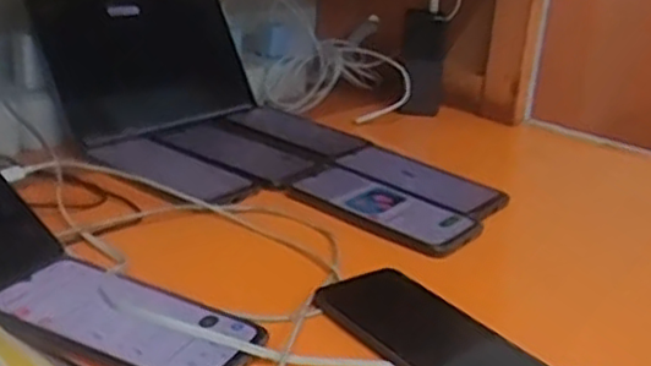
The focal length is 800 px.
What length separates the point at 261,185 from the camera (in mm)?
742

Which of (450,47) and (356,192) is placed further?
(450,47)

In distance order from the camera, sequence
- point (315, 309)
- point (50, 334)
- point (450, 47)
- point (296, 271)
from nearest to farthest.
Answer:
1. point (50, 334)
2. point (315, 309)
3. point (296, 271)
4. point (450, 47)

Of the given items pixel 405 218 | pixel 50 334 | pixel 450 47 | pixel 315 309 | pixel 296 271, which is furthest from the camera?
pixel 450 47

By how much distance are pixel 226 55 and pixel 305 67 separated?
0.493 ft

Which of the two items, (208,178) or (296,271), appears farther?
(208,178)

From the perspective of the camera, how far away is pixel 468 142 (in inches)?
40.05

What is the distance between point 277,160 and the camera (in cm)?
78.4

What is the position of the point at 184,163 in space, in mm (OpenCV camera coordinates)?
(-133, -19, 763)

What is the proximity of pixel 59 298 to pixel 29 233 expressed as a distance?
0.272 feet

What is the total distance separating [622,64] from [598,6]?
0.442ft

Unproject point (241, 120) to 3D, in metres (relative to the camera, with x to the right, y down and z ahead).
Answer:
(-0.094, -0.070, 0.899)

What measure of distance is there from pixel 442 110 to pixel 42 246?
0.573 m

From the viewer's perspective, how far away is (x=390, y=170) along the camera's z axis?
787 millimetres

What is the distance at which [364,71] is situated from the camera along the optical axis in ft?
3.494

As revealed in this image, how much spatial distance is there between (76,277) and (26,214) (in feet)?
0.256

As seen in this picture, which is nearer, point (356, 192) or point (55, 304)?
point (55, 304)

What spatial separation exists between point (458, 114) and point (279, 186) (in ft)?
1.186

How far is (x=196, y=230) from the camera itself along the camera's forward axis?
66.1 cm

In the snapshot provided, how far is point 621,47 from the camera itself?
1.418m

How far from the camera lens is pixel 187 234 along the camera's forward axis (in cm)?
66.0

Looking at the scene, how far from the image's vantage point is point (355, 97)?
1032 millimetres

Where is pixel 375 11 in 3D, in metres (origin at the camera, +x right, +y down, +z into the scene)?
(0.071, -0.244, 1.122)
